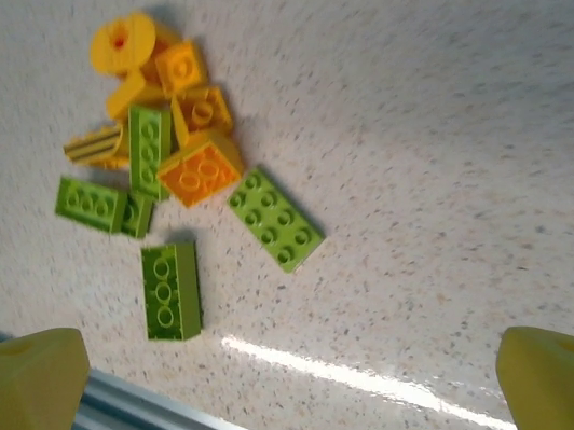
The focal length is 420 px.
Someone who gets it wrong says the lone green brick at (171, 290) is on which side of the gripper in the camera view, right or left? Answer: right
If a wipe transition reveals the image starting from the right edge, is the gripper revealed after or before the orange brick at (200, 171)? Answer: before
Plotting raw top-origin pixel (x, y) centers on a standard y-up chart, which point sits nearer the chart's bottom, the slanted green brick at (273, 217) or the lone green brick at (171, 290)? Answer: the slanted green brick
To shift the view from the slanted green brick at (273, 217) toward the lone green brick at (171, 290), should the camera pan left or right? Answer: left
